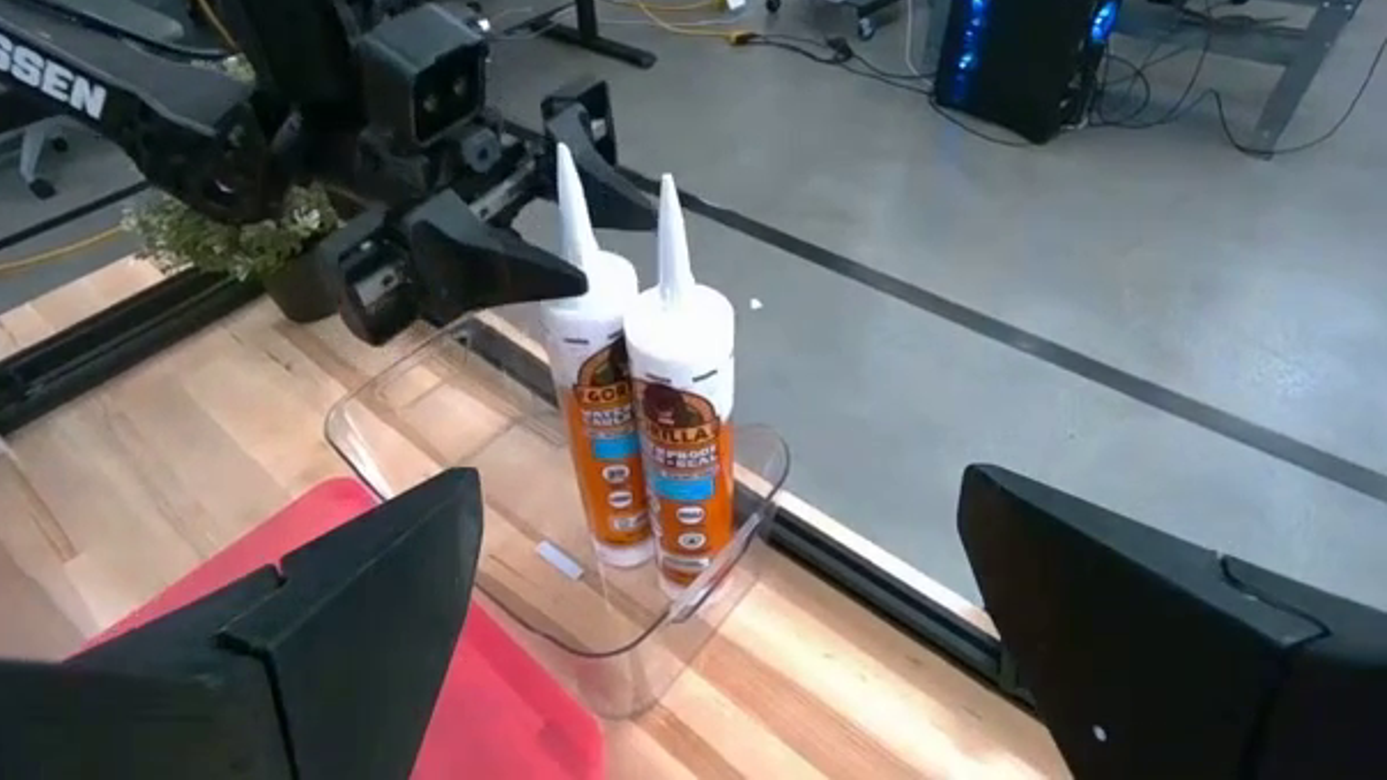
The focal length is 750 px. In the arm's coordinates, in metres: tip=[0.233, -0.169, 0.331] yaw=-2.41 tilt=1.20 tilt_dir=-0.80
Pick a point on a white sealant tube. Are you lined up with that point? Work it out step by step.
White sealant tube: at (583, 318)
Spot straight below the gripper: below the picture
Offset right in the picture ≈ -0.060 m
Offset up in the picture ≈ 0.199 m
Picture right, in the arm's axes = (cos(yaw), sin(yaw)) = (cos(-2.41), sin(-2.41)) = (-0.744, -0.668)
Picture up, in the arm's axes = (-sin(yaw), cos(yaw)) = (0.668, -0.744)
Move = offset right × picture right + offset up × picture up = -0.060 × (-0.744, -0.668) + 0.199 × (0.668, -0.744) = (0.178, -0.108) m
Goal = tip + move = (0.233, -0.169) + (0.178, -0.108) = (0.411, -0.277) m
Distance to move = √(0.178² + (-0.108)²) = 0.208 m
Lined up (within 0.02 m)? 0.208 ≥ 0.02, so no
